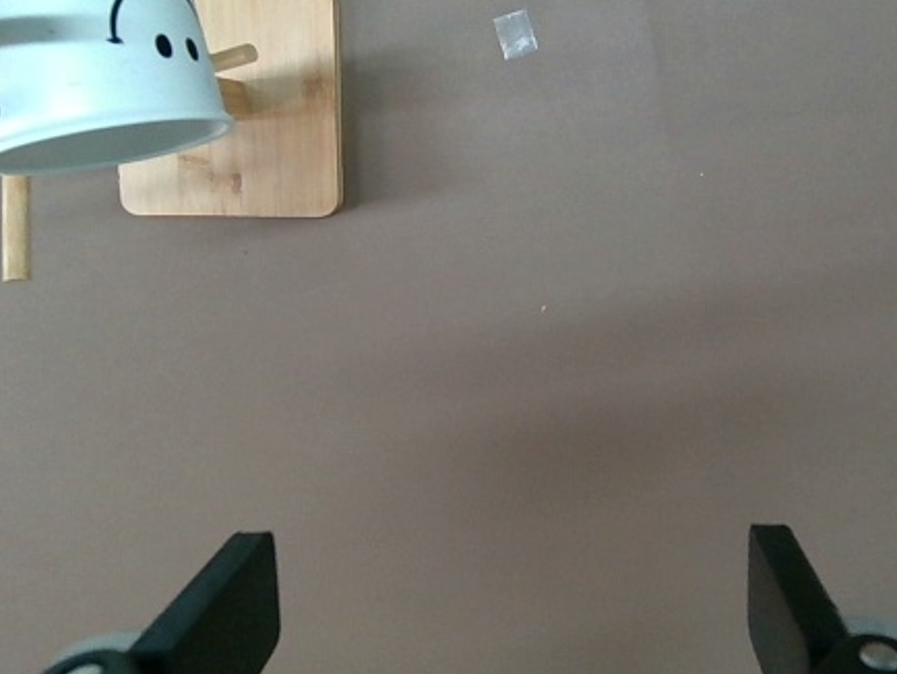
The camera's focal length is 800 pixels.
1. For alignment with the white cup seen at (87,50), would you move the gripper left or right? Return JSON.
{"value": "left"}
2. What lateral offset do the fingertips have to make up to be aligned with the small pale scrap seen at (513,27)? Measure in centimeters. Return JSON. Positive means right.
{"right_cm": -2.9}
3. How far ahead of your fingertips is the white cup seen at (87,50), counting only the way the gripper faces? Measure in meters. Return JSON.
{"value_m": 0.135}
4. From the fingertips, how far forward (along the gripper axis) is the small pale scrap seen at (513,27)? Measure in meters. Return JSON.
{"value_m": 0.412}
